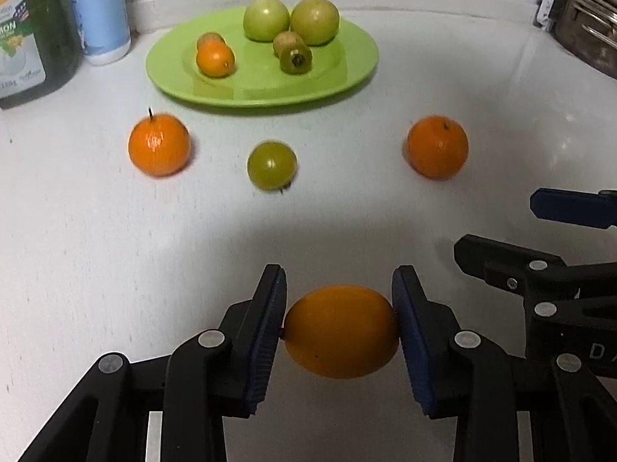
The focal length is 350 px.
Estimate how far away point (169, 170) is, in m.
0.196
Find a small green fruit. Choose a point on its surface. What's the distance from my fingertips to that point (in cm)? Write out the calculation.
Where the fingertips would meet: at (337, 276), depth ≈ 13.1 cm
Small green fruit: at (271, 165), depth ≈ 19.1 cm
Forward = object depth − fingertip depth = 19.1 − 13.1 = 6.0 cm
Right of the fingertips ≈ -3.7 cm
Down from the fingertips ≈ -4.6 cm
Distance = √(forward² + right² + down²) = √(6.0² + (-3.7)² + (-4.6)²) = 8.4 cm
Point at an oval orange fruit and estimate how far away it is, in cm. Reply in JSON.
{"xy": [341, 331], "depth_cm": 9.3}
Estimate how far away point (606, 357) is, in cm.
6.9
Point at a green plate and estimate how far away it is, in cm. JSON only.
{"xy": [343, 74], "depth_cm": 28.2}
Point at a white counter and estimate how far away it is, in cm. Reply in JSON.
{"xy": [60, 232], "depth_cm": 16.3}
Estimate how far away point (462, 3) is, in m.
0.507
